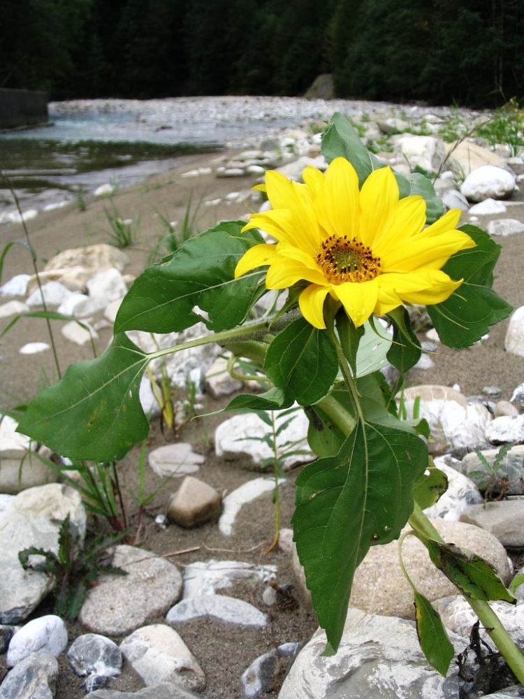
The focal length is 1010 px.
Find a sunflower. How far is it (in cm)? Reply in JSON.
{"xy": [352, 243], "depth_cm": 69.3}
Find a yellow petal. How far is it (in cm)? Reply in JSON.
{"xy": [425, 251], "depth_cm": 66.8}
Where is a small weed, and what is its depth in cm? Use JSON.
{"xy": [73, 566], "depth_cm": 108.2}
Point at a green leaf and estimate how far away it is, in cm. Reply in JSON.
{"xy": [353, 512], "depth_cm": 68.9}
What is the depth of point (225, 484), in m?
1.326
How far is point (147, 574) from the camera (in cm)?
109.6
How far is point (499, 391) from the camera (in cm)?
133.8
